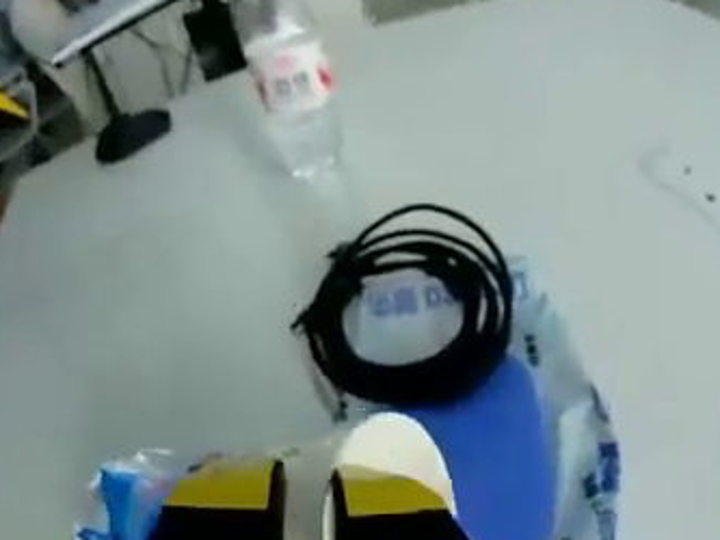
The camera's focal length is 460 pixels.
Query: Camera-to-packet at pixel (124, 510) range, in cm?
Result: 16.2
Query: Between the packet at pixel (124, 510) and the blue wipes pack at pixel (500, 402), what's the distance, in cm?
Result: 17.7
Query: When you look at this picture and think about how far things are from the camera, which would you say is nearer, the spot at pixel (494, 150) or the blue wipes pack at pixel (500, 402)?
Result: blue wipes pack at pixel (500, 402)
Query: For the log: distance between the spot at pixel (485, 443) and the spot at pixel (316, 329), in cm?
Result: 10.5
Query: Figure out whether the spot at pixel (316, 329) or the spot at pixel (485, 443) is nearer the camera.
Result: spot at pixel (485, 443)
Query: Estimate how far from the lens the spot at pixel (526, 201) is. (Unit: cm)
Result: 30.6
